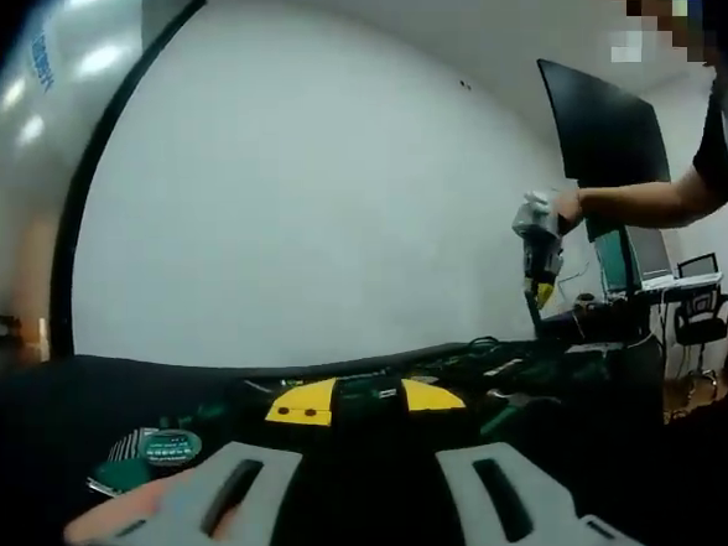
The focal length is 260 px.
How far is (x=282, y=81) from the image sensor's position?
72.2 cm

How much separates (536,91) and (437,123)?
4.984 ft

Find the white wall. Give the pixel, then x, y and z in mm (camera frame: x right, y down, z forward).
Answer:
(313, 181), at (-149, -271, 734)

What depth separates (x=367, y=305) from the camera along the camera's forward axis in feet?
2.50

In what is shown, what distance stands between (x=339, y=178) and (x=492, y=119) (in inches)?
51.25

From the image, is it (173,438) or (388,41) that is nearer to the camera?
(173,438)

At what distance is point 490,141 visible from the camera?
1.27 metres

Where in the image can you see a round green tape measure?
[170,443]

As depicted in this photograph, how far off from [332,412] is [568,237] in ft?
7.17

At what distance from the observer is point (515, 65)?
1.28 meters

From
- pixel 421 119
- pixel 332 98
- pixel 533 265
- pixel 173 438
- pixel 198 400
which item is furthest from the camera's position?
pixel 421 119

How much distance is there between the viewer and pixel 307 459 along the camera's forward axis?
0.06 metres

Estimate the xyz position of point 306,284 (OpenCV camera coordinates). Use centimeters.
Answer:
(-15.3, 3.0, 68.6)

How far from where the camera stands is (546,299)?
15.29 inches

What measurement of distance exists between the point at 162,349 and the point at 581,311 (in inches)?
75.12

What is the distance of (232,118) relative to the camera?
628mm

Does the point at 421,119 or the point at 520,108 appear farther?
the point at 520,108

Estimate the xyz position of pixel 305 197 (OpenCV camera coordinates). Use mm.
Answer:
(-169, -215, 715)

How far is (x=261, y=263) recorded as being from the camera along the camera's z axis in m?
0.64
